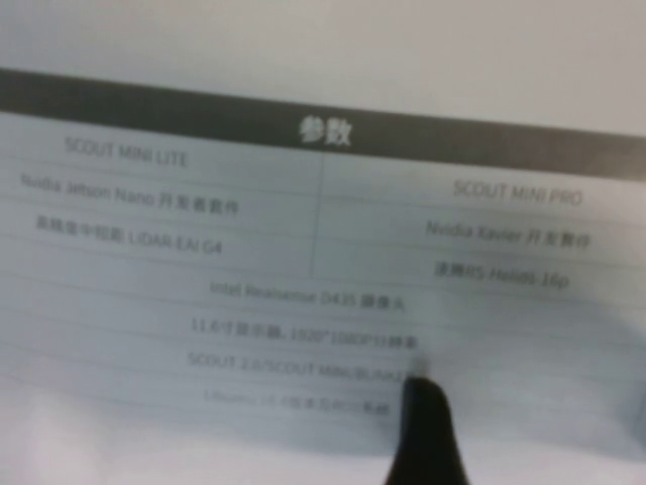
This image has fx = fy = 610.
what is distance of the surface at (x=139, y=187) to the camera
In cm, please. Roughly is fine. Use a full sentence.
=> The estimated depth of the surface at (x=139, y=187) from the camera is 11 cm.
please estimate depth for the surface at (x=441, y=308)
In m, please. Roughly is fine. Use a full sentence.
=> The surface at (x=441, y=308) is at a depth of 0.11 m.
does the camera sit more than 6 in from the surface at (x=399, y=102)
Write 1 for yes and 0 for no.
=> 0
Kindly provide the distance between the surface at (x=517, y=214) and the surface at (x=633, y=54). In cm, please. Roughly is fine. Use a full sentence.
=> Measured in 3D, the distance from the surface at (x=517, y=214) to the surface at (x=633, y=54) is 3 cm.
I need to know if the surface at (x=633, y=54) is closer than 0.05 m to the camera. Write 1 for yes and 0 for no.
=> 0
